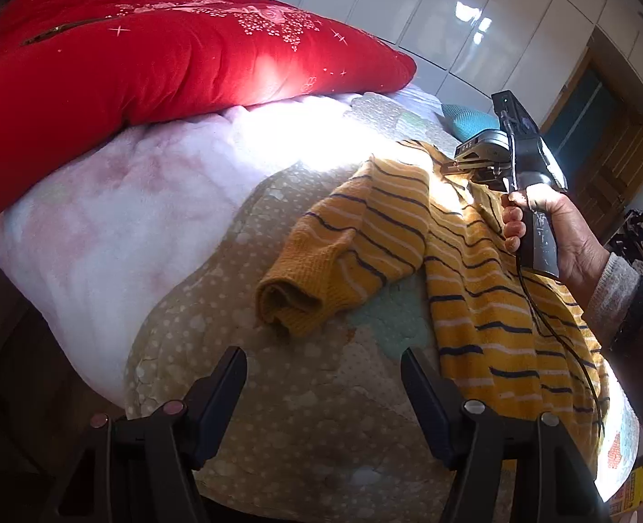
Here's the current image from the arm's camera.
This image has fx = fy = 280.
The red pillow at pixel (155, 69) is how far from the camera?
About 6.9 inches.
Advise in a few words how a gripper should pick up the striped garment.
Pinch a fold of fabric and lift
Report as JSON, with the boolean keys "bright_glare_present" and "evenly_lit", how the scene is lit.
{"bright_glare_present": true, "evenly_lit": false}
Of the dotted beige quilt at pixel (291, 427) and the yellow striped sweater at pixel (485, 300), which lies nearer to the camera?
The dotted beige quilt.
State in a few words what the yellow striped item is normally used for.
Wearing on the upper body
